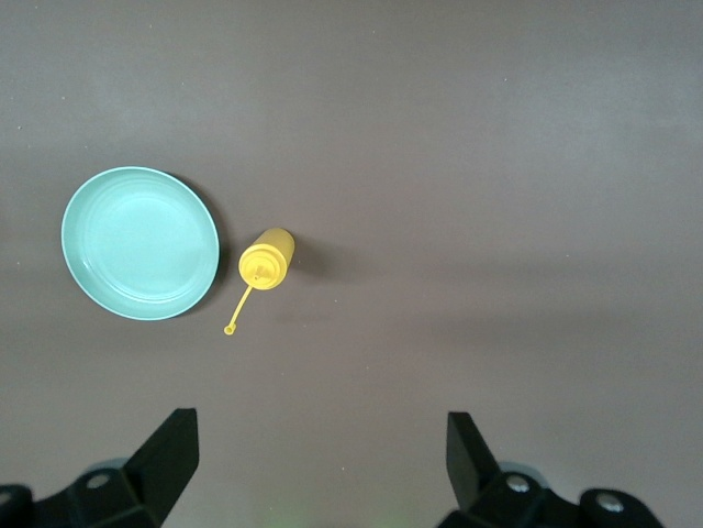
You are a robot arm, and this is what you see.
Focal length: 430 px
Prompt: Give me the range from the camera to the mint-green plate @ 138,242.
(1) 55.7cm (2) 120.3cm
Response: 1

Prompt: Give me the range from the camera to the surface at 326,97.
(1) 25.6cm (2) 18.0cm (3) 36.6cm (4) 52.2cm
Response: 4

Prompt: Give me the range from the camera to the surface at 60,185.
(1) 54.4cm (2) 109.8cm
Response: 1

